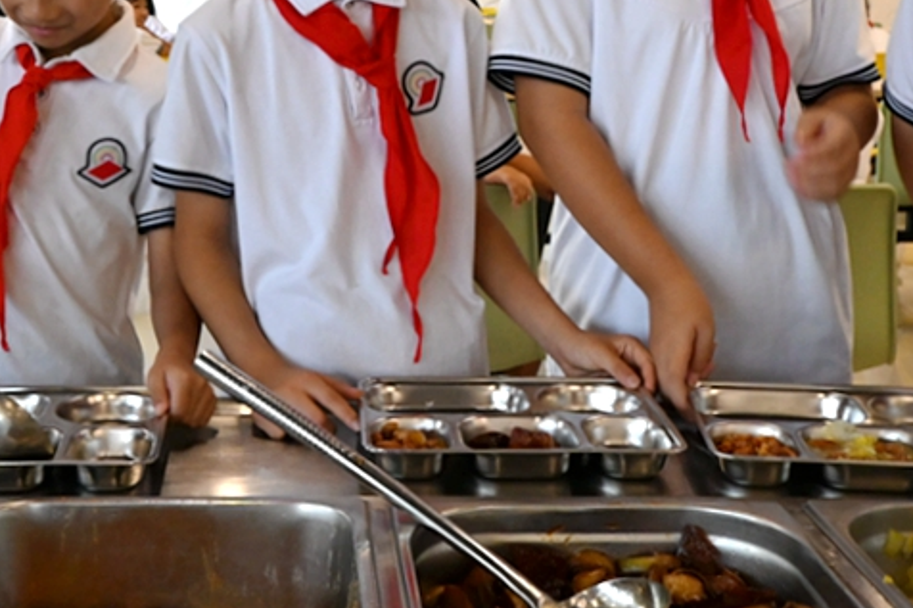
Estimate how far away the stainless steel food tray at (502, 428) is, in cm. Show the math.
Edges: (358, 428), (678, 430)
Physical span: about 31.4 cm
Apparent span = sqrt((678 - 358)^2 + (430 - 428)^2) = 320 px
Focal length: about 1260 px
Depth = focal length * physical span / apparent span = 1260 * 31.4 / 320 = 123.6 cm
